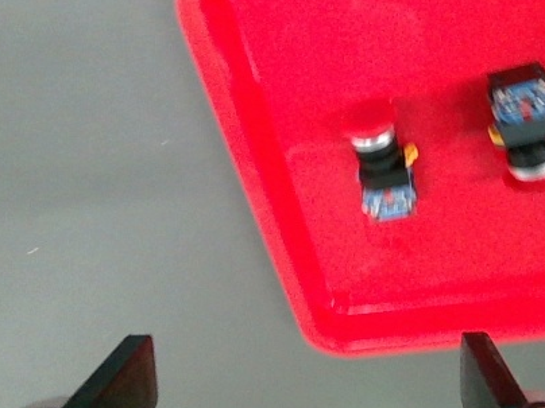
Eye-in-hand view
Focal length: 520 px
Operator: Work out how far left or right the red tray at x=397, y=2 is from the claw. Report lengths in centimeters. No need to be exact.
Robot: 4 cm to the right
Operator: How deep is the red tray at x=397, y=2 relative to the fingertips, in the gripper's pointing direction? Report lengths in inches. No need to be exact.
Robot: 6 in
